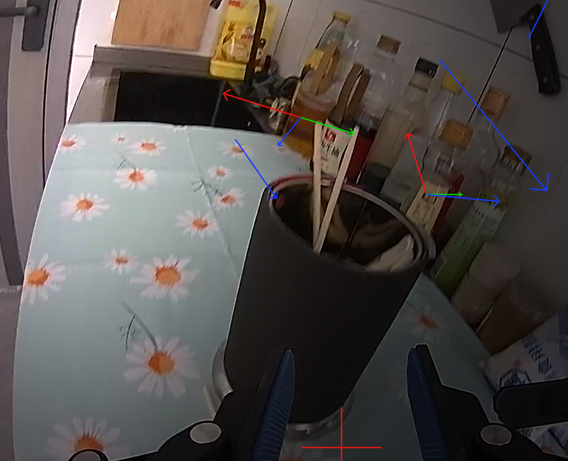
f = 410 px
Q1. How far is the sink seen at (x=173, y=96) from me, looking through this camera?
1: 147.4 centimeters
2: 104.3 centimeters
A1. 2

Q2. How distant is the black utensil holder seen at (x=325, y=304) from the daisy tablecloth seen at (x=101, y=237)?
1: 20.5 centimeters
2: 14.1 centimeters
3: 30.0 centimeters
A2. 3

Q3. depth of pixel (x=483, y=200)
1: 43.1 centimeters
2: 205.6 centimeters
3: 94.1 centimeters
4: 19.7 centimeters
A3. 1

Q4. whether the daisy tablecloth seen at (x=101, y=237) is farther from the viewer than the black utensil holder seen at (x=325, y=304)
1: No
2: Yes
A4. 2

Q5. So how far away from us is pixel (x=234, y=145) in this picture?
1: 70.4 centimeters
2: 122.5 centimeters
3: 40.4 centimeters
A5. 1

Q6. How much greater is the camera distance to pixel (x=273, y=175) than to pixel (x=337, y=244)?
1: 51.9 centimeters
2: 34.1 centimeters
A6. 2

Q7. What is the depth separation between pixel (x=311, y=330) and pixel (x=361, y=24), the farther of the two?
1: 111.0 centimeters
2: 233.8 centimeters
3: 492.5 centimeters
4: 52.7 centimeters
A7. 4

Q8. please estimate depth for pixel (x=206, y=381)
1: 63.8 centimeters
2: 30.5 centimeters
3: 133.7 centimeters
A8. 2

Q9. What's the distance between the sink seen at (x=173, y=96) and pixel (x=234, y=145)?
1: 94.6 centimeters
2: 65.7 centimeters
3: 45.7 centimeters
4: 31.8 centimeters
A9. 3

